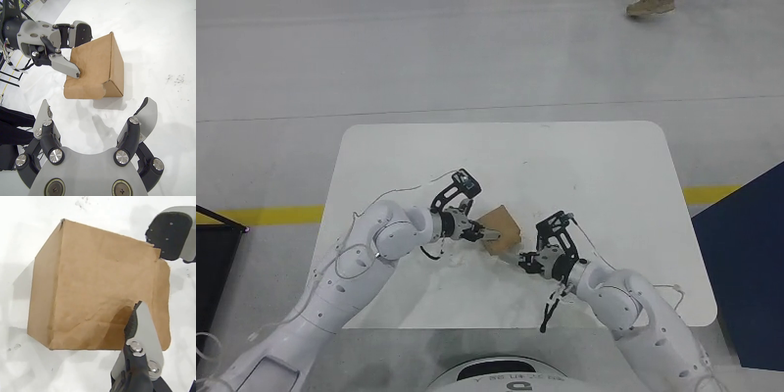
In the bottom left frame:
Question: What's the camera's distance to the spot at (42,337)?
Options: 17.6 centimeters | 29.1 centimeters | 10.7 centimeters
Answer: 10.7 centimeters

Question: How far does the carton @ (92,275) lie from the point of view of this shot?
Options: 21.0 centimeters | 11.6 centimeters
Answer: 11.6 centimeters

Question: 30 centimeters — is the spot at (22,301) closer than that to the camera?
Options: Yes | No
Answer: Yes

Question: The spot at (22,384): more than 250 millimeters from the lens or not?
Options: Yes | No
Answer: No

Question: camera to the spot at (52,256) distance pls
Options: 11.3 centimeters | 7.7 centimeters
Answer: 11.3 centimeters

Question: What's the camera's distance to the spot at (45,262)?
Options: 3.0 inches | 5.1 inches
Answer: 5.1 inches

